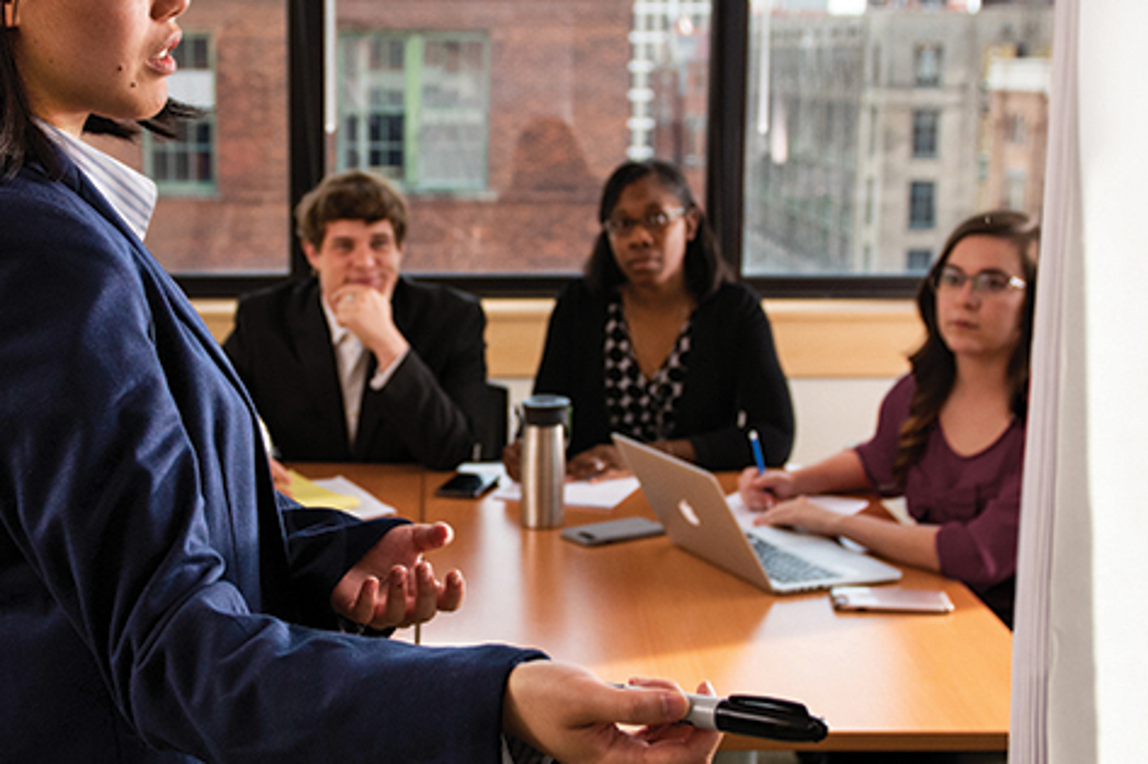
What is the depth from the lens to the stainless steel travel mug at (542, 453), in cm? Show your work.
Edge pixels: (546, 394), (543, 529)
True size across the view ≈ 24.3 cm
Apparent size = √((546 − 543)² + (529 − 394)²) = 135 px
Focal length ≈ 1480 px
Distance = focal length × true size / apparent size = 1480 × 24.3 / 135 = 266.4 cm
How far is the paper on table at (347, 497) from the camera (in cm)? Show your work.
Edge pixels: (288, 487), (395, 509)
True size across the view ≈ 20.7 cm
Apparent size = √((395 − 288)² + (509 − 487)²) = 109 px
Distance = focal length × true size / apparent size = 1480 × 20.7 / 109 = 281.1 cm
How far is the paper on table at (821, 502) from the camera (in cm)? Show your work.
Edge pixels: (726, 503), (866, 508)
True size across the view ≈ 26.9 cm
Apparent size = √((866 − 726)² + (508 − 503)²) = 140 px
Distance = focal length × true size / apparent size = 1480 × 26.9 / 140 = 284.4 cm
